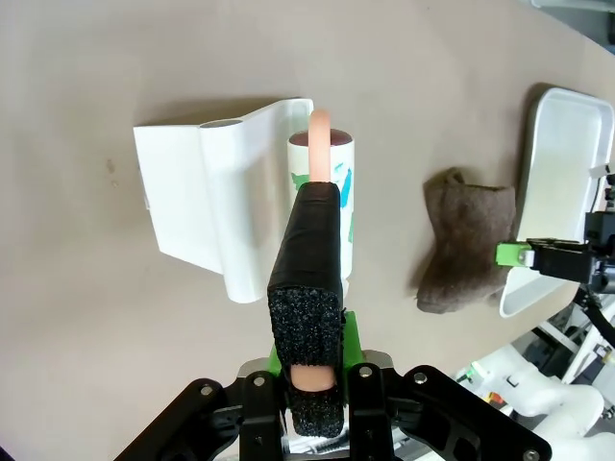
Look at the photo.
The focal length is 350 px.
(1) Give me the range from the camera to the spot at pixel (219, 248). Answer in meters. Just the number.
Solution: 0.194
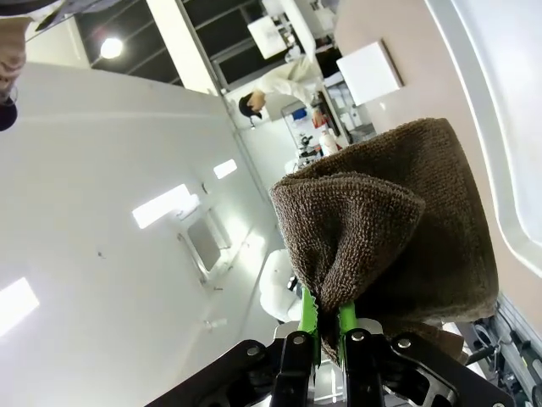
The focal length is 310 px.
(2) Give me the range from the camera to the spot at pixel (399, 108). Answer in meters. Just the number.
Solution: 0.630
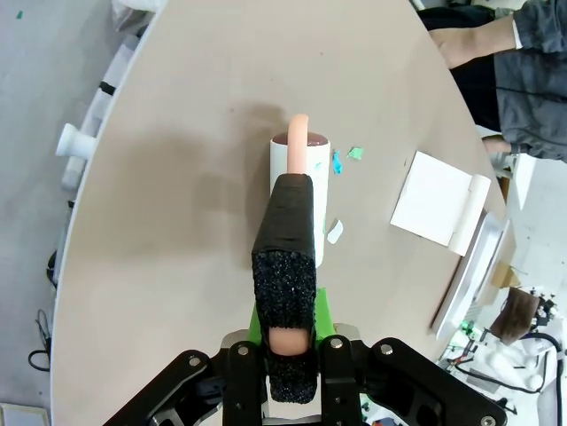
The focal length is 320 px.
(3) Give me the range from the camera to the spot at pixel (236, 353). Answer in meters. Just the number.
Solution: 0.103
